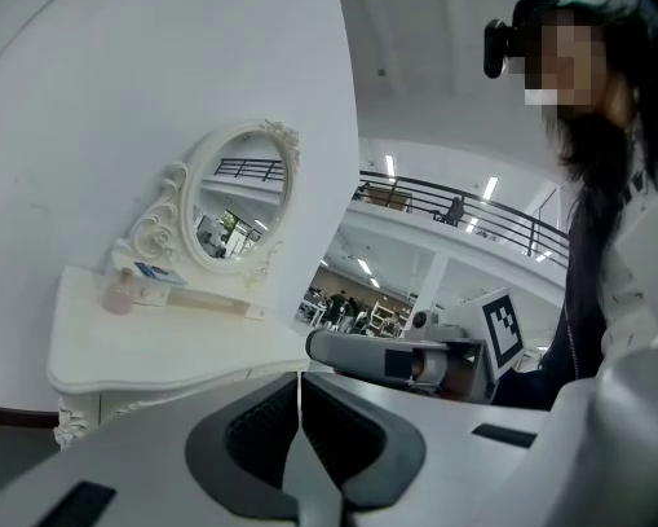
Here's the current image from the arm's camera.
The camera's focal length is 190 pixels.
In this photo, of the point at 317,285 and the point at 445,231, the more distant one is the point at 317,285.
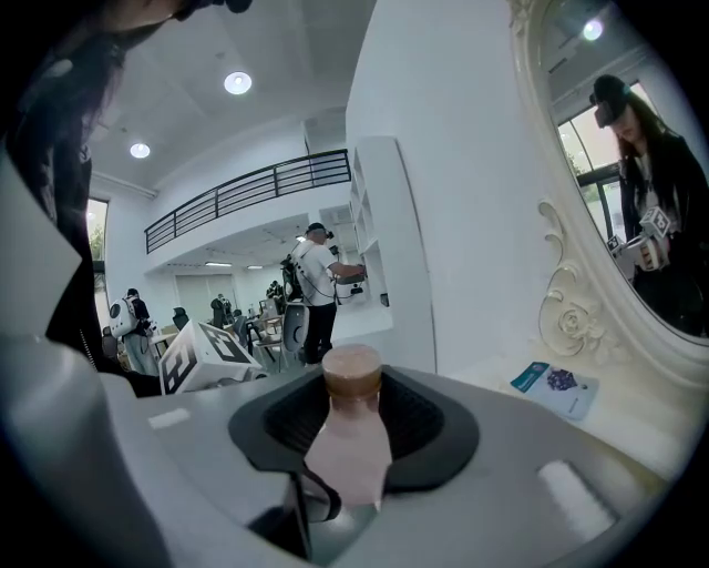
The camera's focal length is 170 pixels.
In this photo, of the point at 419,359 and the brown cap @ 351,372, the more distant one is the point at 419,359.
